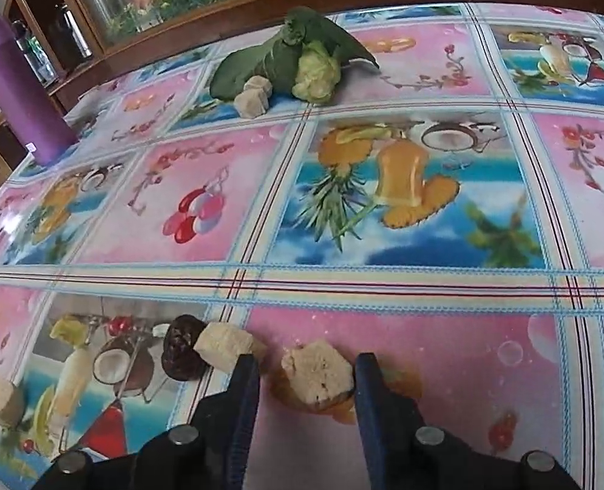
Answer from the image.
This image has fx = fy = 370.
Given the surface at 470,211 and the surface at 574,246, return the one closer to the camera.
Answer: the surface at 574,246
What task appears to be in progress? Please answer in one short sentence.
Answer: The gripper appears to be picking up a pale, tan chunk from the table.
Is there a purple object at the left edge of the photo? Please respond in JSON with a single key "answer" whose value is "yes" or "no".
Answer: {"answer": "yes"}
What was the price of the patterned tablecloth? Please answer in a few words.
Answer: The photo cannot tell.
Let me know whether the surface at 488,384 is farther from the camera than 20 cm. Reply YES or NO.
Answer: NO
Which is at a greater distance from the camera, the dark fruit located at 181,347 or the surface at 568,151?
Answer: the surface at 568,151
